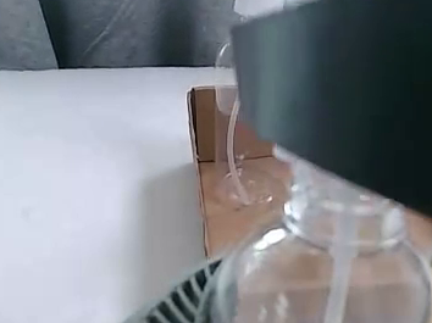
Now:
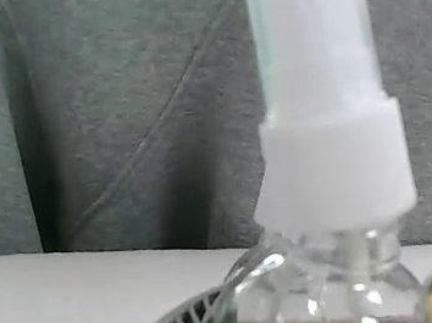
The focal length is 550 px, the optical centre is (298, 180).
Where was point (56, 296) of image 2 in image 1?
[86, 95]
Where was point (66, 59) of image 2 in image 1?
out of view
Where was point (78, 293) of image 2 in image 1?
[102, 93]
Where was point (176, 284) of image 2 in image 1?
[174, 88]
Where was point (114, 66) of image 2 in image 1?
out of view
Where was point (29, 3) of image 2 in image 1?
out of view
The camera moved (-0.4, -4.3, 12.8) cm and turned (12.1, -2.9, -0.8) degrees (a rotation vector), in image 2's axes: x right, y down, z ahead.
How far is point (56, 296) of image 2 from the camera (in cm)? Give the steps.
Same point in image 1: (86, 95)
Lens distortion: small
Without the rotation = (86, 95) rotated by (-12.1, 2.9, 0.8) degrees = (120, 210)
Disparity in y = 210 - 296 = -86 px
Pixels from centre = 210 - 180 = 30 px
Depth = (focal length * move down - pixels from centre * move ahead) / disparity = (550 * (-4.3) - 30 * 12.8) / (-86) = (-2365 - 384) / (-86) = -2749 / (-86) = 32.0 cm
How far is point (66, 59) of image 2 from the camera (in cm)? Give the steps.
Same point in image 1: out of view, so can't triangulate
Estimated depth ~ 37.2 cm
